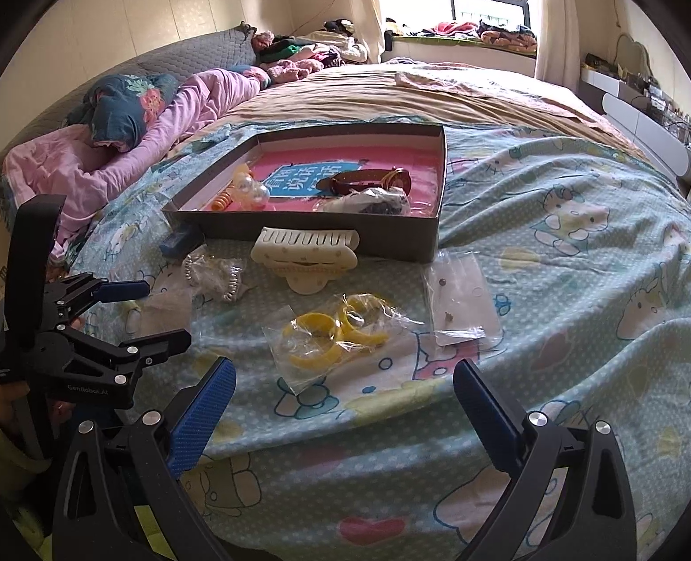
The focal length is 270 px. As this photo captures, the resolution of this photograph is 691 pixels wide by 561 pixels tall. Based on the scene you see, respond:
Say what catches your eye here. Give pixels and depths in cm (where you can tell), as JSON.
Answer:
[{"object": "small blue box", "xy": [177, 241], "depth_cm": 23.4}, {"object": "shallow dark box", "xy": [391, 243], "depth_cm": 19.6}, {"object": "earring card", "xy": [464, 301], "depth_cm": 15.8}, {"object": "brown strap watch", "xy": [369, 180]}, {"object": "bagged coil", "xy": [212, 274], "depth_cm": 20.2}]

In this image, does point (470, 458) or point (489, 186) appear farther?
point (489, 186)

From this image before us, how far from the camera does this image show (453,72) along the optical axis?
89.7cm

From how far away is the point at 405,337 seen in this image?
155 mm

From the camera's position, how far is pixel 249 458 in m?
0.12

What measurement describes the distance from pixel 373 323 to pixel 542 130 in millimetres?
497

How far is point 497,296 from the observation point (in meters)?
0.16

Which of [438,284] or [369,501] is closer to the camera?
[369,501]

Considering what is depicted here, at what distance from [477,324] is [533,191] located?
0.18m

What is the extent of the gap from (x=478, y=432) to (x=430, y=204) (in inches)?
8.12

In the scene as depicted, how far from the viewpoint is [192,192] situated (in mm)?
304

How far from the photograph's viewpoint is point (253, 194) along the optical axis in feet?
0.88

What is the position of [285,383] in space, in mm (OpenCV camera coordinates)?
(-34, 59, 144)

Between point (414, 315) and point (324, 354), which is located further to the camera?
point (414, 315)

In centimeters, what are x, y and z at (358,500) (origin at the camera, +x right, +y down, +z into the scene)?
(0.6, 10.4, 9.6)

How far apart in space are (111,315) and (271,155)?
334mm

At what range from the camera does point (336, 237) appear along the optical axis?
18.4cm

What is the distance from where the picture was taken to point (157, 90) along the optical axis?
509mm
